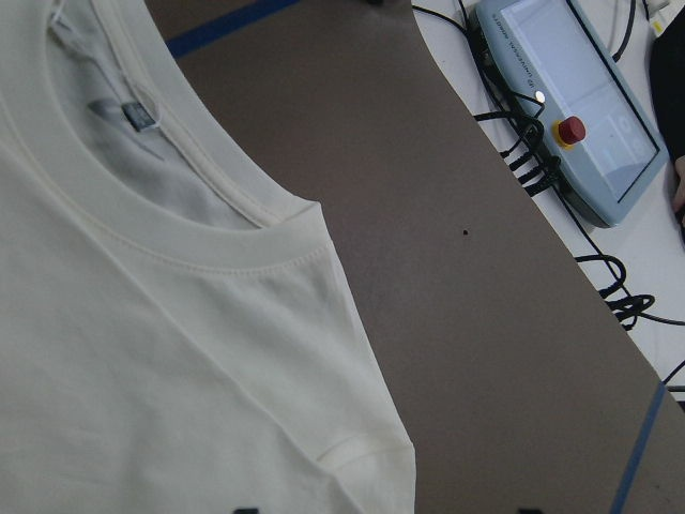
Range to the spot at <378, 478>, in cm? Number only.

25.0

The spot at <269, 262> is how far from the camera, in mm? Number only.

249

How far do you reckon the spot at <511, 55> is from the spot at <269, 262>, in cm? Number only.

43.1

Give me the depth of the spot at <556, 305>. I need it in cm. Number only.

36.2

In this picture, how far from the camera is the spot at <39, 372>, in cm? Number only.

19.0

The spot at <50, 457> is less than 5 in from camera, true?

no

